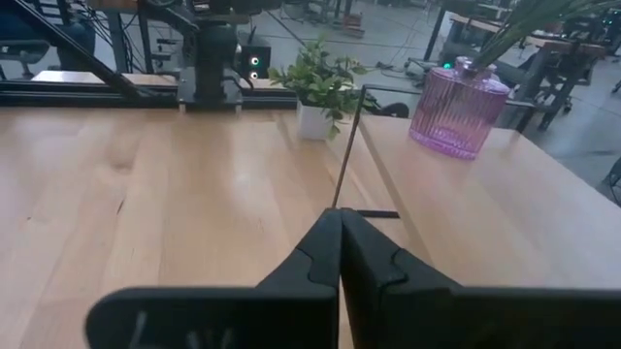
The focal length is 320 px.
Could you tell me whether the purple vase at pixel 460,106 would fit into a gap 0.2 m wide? Yep.
